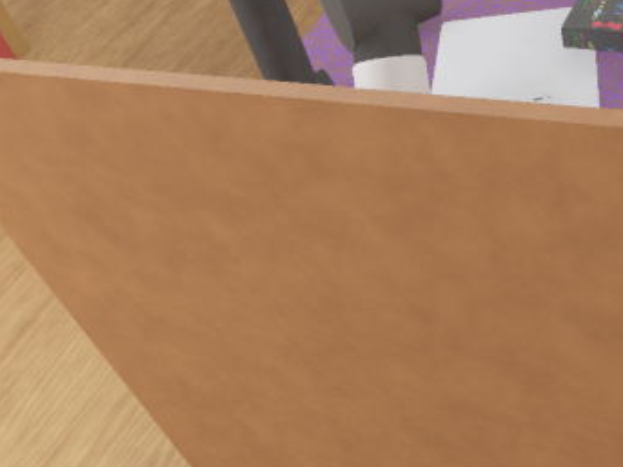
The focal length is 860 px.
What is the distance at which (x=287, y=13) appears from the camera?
1.190m

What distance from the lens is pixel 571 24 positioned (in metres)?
1.347

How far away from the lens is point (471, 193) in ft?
2.339

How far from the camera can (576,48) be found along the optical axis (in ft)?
4.471

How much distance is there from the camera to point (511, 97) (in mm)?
1322

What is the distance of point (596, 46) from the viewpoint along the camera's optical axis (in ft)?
4.394

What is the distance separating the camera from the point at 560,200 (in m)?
0.669

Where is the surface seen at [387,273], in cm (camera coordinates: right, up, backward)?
(7.5, -3.9, -85.4)

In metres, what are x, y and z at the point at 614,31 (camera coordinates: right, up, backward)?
(0.474, 0.321, -1.302)

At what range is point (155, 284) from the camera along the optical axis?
3.591 feet

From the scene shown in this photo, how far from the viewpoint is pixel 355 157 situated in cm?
75.1
